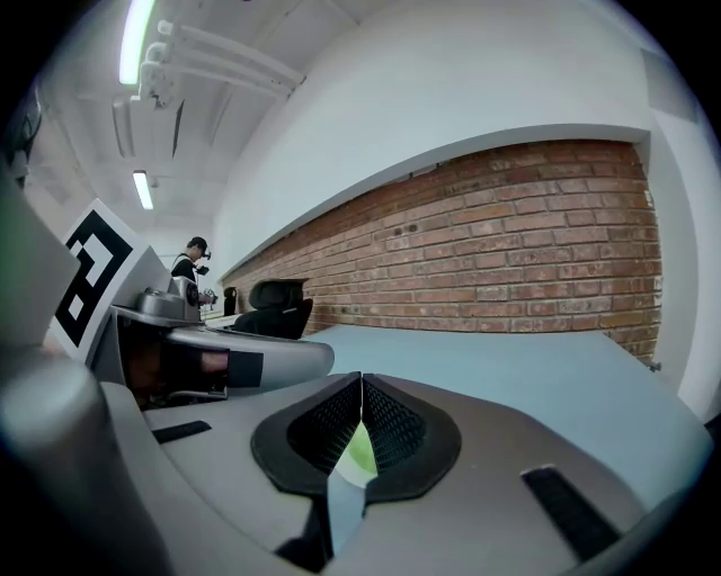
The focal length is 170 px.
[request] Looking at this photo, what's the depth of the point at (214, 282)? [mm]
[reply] 2949 mm
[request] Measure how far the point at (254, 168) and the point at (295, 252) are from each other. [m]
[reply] 1.155 m
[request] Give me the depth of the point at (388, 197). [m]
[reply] 0.718 m
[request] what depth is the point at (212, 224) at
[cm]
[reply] 291.7 cm
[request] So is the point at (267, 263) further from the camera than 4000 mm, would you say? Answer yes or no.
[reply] no
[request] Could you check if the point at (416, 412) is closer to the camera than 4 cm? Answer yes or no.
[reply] no
